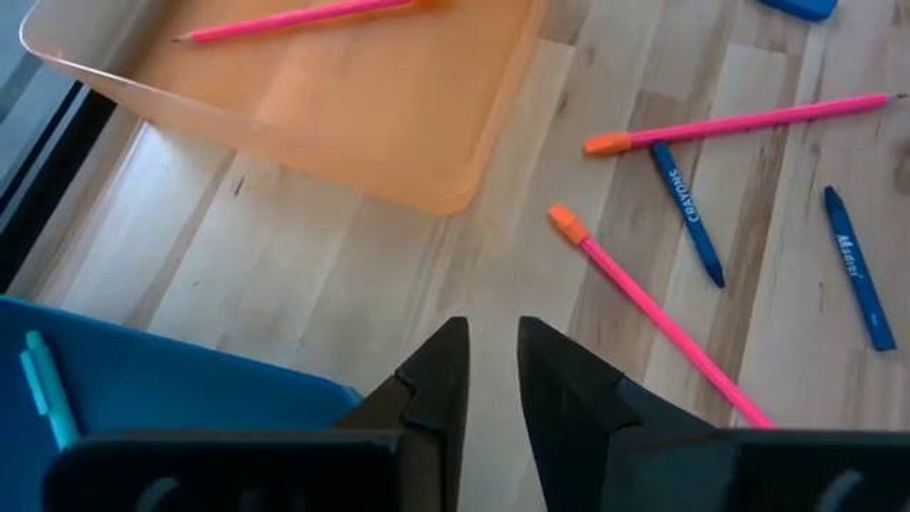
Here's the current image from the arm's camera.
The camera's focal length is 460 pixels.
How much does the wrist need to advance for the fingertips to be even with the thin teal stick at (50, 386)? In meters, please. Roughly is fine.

Still 0.11 m.

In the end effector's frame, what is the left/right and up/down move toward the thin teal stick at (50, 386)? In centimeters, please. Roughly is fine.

It's 23 cm to the left and 9 cm down in the gripper's frame.

